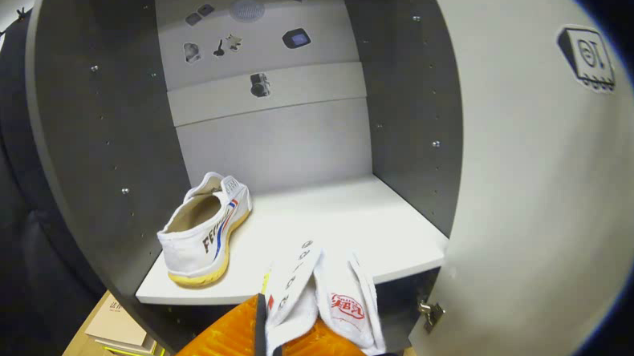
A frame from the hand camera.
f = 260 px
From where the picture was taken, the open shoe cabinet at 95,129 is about 18 centimeters away.
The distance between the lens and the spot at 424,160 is 29 centimeters.
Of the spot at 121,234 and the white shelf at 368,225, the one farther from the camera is the white shelf at 368,225.
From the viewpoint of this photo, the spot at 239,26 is 37 centimeters away.
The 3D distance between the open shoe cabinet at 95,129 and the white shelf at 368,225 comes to 33 centimeters.
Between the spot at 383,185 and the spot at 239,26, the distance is 39 centimeters.
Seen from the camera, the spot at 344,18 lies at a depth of 39 centimeters.
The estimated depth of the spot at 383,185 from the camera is 42 centimeters.
